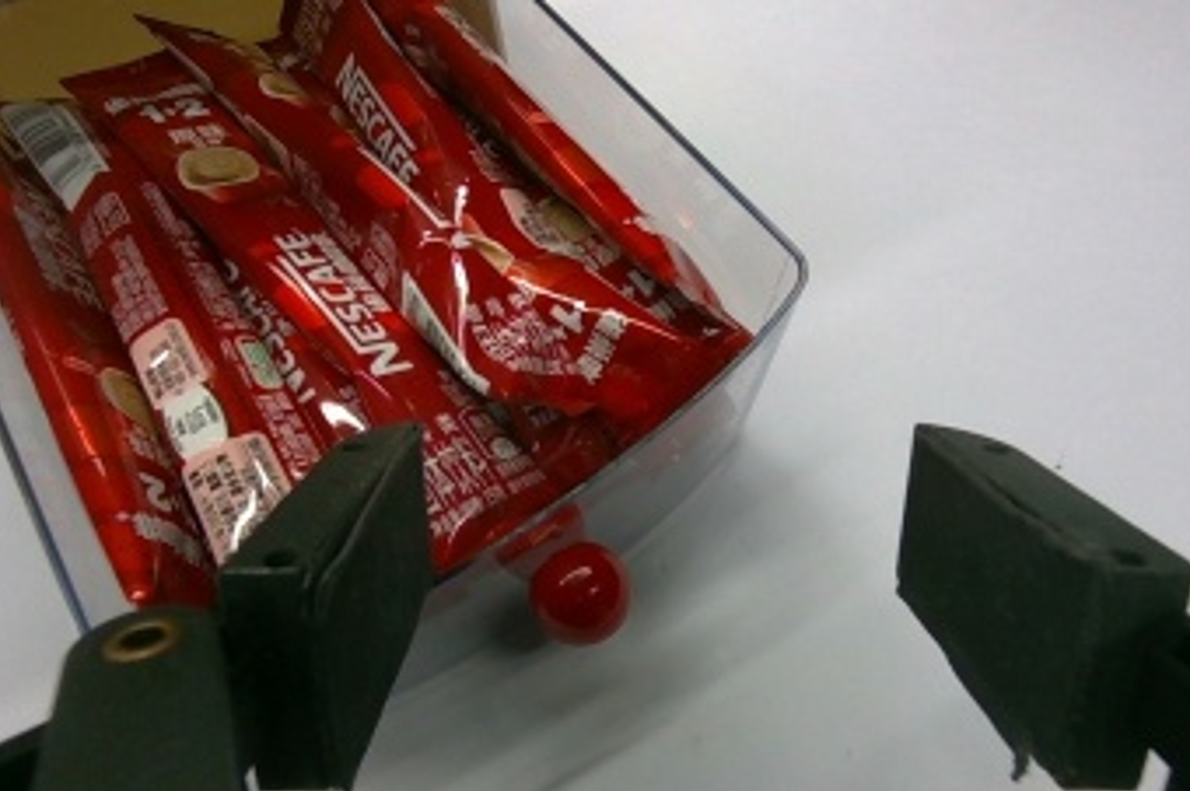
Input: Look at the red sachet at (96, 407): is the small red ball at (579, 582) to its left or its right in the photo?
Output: right
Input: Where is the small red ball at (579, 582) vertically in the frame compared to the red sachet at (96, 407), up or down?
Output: down
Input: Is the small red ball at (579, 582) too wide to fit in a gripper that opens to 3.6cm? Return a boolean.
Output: false
